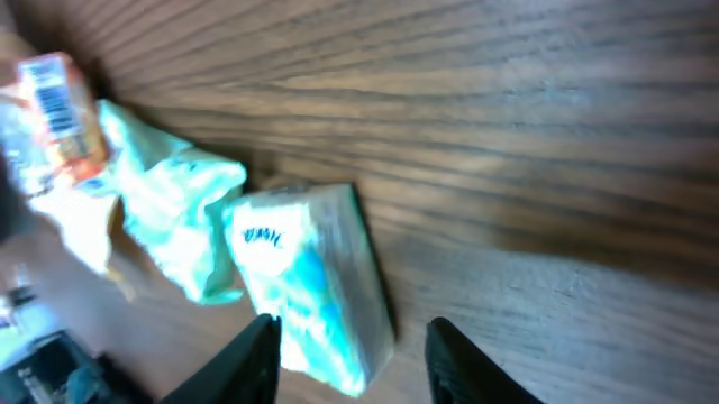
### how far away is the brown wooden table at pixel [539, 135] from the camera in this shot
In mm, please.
about 90 millimetres

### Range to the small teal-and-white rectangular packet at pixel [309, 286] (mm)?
about 117 millimetres

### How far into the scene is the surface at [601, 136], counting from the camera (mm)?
about 82 millimetres

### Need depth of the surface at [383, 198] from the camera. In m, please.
about 0.126 metres

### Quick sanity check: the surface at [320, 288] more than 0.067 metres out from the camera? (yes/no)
yes

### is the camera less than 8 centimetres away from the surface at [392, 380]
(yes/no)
no

